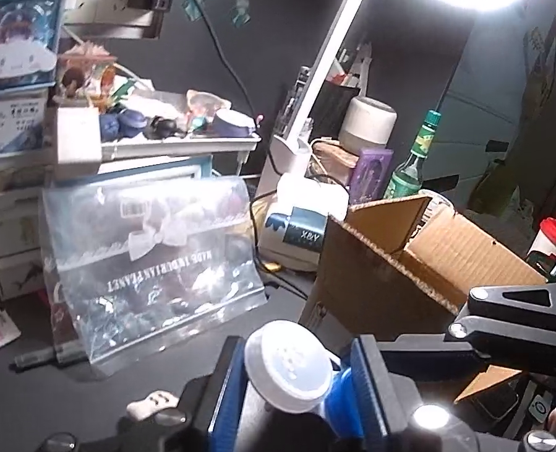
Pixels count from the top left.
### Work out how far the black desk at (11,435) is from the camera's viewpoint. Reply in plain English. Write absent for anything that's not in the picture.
Roughly 8.6 inches.

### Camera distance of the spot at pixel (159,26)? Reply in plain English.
The camera is 18.5 inches from the spot at pixel (159,26).

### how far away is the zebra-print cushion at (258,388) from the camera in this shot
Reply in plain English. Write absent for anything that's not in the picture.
absent

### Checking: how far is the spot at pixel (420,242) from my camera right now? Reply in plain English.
About 15.7 inches.

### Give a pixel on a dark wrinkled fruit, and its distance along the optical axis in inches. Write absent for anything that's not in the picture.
absent

